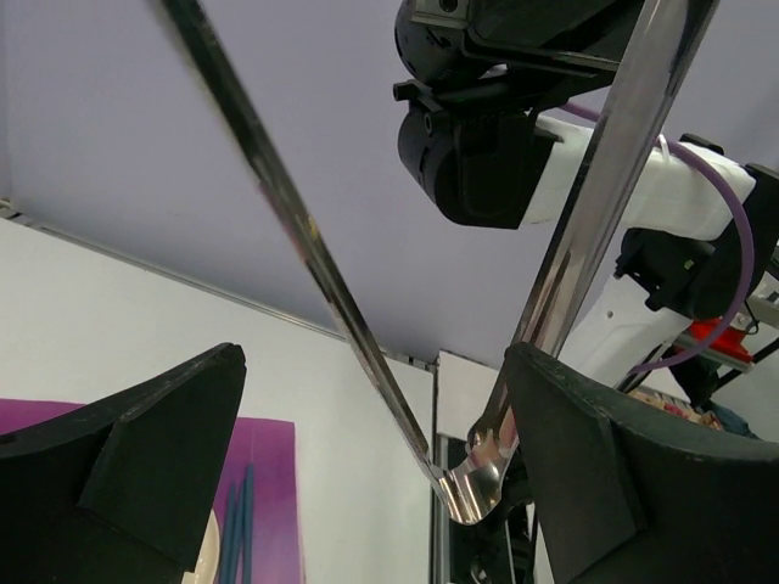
For the fingertips to be even with the purple placemat at (263, 443), the arm must advance one hundred twenty-seven millimetres.
